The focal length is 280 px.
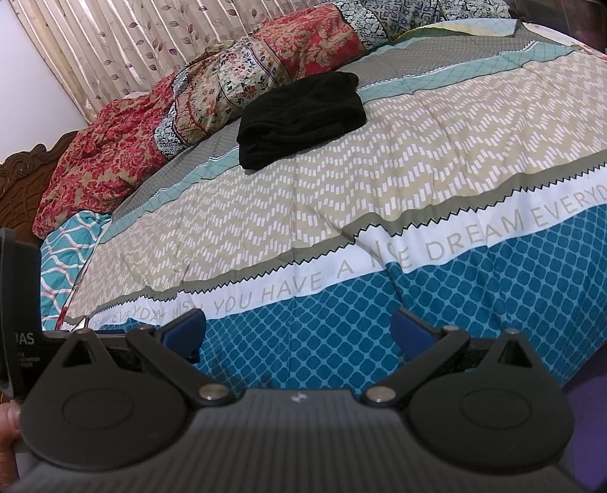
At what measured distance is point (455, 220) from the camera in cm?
21.2

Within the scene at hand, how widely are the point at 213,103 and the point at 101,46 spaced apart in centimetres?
107.9

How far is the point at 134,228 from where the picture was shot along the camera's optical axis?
614 mm

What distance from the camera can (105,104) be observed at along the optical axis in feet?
3.90

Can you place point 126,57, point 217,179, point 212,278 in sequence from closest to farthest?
point 212,278 → point 217,179 → point 126,57

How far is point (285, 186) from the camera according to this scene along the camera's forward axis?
0.40 m

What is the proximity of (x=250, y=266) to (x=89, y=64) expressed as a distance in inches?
64.37

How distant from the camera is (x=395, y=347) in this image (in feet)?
0.60

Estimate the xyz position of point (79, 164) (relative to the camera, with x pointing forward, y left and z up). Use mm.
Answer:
(894, 910, 332)

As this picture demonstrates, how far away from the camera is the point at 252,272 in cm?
31.3

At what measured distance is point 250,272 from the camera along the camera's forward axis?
314 millimetres

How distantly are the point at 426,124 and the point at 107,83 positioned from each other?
1622mm

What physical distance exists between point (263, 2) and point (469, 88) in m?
1.16

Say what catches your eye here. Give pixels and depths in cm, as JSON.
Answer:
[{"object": "bedspread", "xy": [341, 182], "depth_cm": 33.4}]

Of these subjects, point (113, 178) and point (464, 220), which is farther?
point (113, 178)

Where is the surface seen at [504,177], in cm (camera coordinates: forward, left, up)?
(20.5, -19.1, 6.1)

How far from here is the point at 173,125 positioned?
28.80 inches

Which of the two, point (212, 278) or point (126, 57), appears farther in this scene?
point (126, 57)
